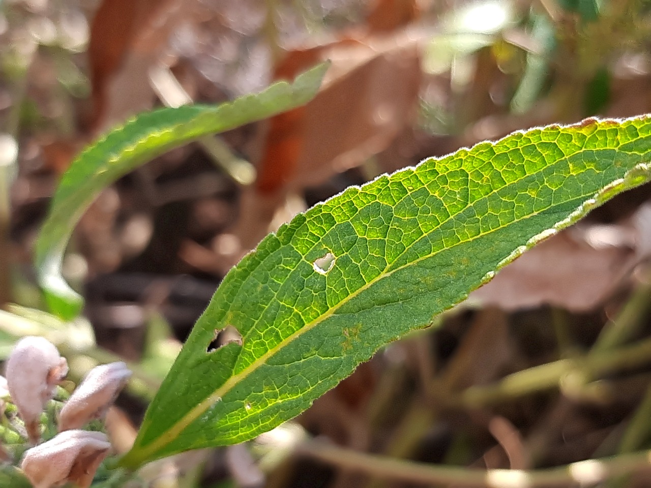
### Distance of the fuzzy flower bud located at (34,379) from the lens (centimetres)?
About 9.7cm.

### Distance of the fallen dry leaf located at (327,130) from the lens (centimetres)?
About 15.8cm.

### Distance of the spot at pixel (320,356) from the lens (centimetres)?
About 8.8cm.

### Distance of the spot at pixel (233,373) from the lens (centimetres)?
About 9.2cm.

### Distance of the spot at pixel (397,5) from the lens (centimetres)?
About 17.6cm.

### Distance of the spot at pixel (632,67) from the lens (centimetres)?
About 17.0cm.

